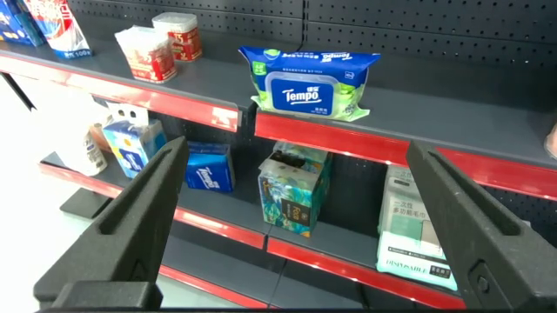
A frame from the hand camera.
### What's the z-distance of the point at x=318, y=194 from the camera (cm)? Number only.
68.5

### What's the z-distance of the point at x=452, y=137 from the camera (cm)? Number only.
42.3

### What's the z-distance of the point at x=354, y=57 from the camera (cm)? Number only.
40.0

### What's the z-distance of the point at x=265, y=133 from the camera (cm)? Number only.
48.4

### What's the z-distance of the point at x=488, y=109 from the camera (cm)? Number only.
47.8

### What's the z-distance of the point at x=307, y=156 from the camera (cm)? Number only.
68.3

